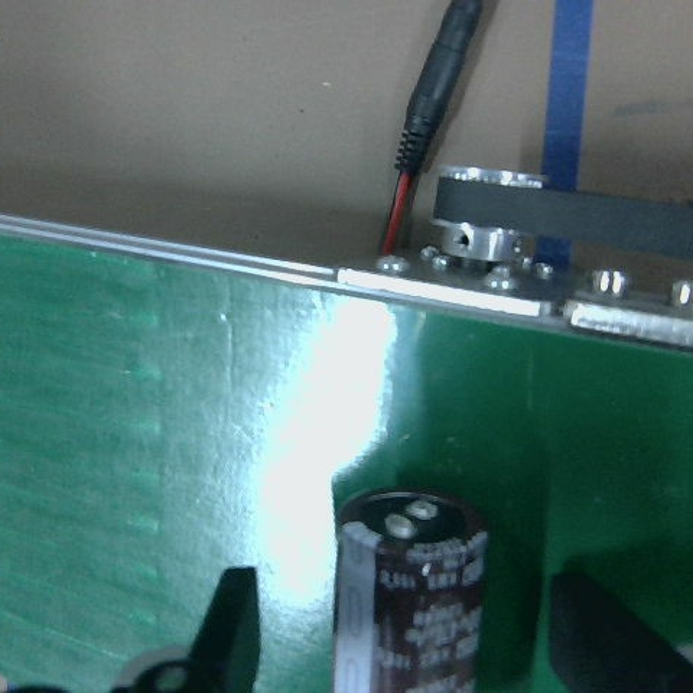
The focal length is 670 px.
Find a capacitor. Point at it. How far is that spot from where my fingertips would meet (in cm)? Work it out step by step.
Where the fingertips would meet: at (403, 593), depth ≈ 16.0 cm
Capacitor: at (409, 599), depth ≈ 12.7 cm
Forward = object depth − fingertip depth = 12.7 − 16.0 = -3.3 cm
Right of the fingertips ≈ -0.1 cm
Down from the fingertips ≈ -1.1 cm
Straight-line distance = √(forward² + right² + down²) = √((-3.3)² + (-0.1)² + (-1.1)²) = 3.5 cm
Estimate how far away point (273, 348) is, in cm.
15.8
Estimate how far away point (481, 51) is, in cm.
19.3
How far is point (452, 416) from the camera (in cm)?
14.3
